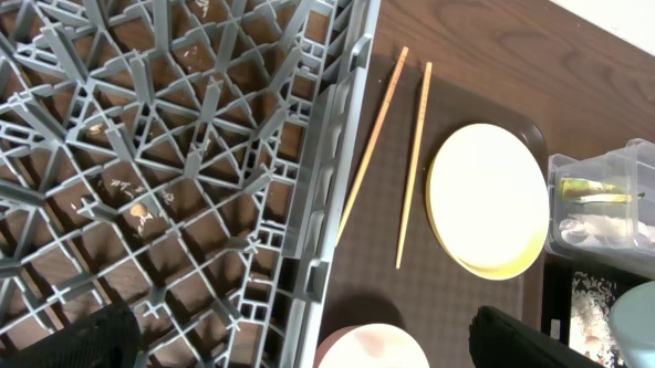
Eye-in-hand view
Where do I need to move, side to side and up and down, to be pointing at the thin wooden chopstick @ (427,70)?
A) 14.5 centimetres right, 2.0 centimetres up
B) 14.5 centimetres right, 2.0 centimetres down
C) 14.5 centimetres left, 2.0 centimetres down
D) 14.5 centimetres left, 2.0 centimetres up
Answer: A
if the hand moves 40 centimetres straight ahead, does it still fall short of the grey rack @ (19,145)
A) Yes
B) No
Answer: B
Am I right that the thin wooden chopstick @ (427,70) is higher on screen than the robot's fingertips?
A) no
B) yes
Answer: B
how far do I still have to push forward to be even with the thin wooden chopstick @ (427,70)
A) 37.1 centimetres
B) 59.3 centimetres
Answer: A
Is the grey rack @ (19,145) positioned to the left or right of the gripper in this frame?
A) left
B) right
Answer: A
